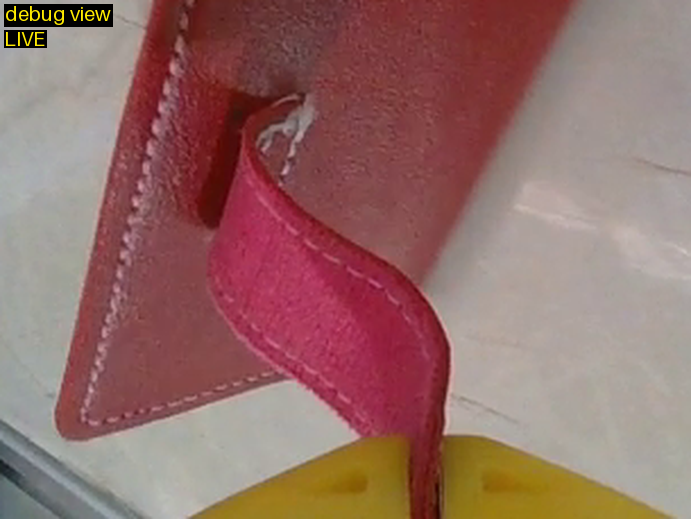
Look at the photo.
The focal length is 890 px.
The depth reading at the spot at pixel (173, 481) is 26.7cm.
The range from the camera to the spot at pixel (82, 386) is 12.9cm.
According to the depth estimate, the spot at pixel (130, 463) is 27.8cm from the camera.
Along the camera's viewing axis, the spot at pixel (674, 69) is 14.1cm out.
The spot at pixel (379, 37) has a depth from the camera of 11.7cm.
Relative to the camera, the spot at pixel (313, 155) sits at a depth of 12.6cm.
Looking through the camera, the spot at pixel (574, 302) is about 16.8cm away.
